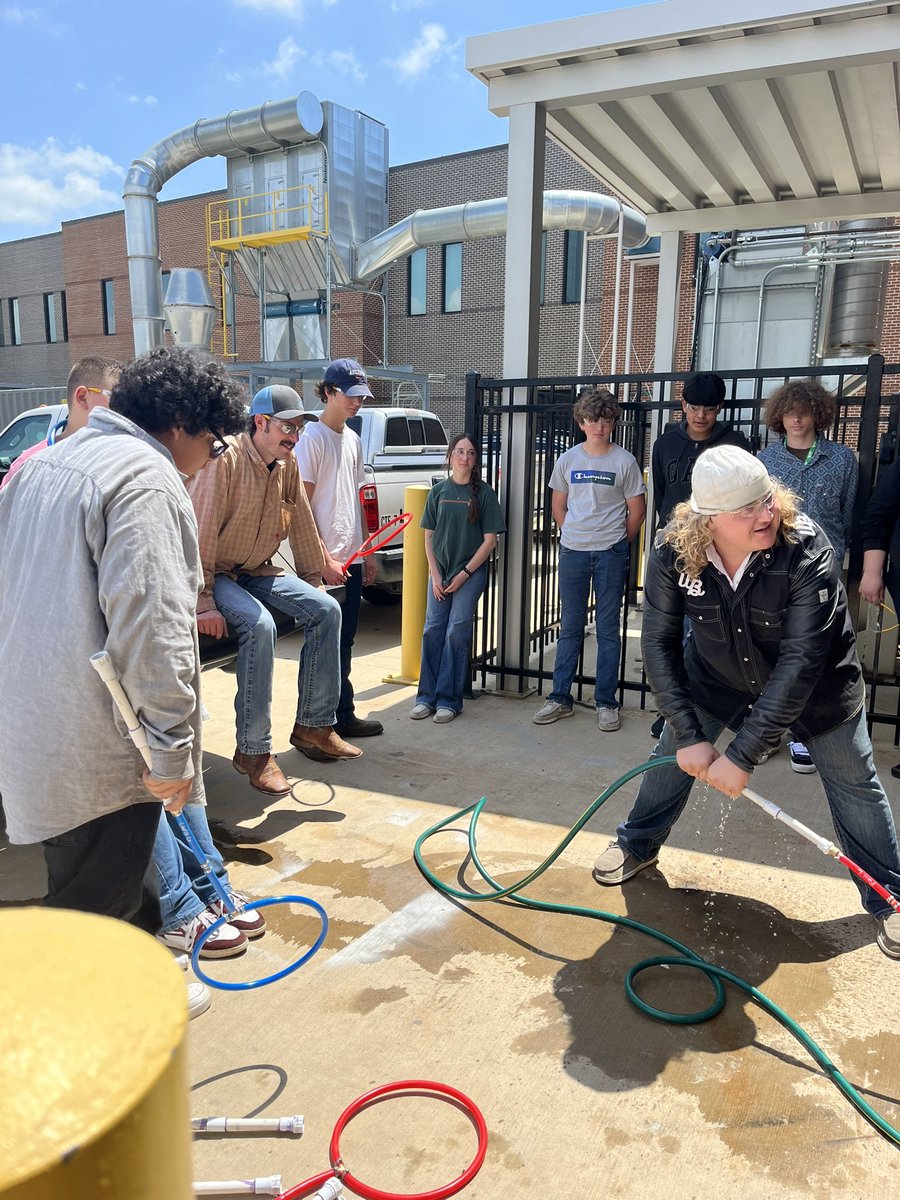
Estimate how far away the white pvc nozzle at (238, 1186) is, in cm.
200.4
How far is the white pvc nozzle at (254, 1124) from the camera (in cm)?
220.7
